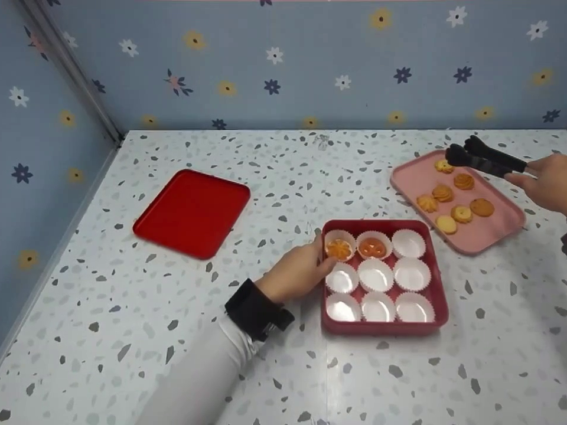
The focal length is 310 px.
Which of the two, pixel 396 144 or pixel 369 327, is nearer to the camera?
pixel 369 327

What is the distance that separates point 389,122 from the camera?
0.768 meters

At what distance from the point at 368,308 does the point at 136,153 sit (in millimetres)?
647

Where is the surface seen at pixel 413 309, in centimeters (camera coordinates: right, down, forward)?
(20.3, 15.2, 47.3)

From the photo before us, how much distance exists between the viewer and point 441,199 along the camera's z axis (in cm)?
61.6

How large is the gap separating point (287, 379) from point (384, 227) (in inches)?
11.73

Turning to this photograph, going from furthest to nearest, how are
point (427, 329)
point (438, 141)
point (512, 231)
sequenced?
point (438, 141), point (512, 231), point (427, 329)

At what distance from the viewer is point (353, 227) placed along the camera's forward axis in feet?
1.826

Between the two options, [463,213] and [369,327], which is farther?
[463,213]

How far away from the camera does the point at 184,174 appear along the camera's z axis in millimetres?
718

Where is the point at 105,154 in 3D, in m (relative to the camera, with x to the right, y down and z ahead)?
(-0.463, -0.150, 0.846)

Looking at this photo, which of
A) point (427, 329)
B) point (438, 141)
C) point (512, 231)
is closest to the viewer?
point (427, 329)

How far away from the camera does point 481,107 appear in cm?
72.3

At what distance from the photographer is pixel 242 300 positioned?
415mm

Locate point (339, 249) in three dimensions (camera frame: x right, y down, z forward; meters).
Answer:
(0.103, 0.069, 0.562)

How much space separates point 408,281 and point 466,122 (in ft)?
1.596

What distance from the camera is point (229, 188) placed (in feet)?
2.264

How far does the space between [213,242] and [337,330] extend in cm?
28.6

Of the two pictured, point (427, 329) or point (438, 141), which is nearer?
point (427, 329)

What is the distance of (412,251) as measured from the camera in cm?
55.9

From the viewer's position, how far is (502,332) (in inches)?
18.30

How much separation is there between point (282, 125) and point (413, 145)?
32.8 cm

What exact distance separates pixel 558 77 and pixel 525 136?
0.133 m
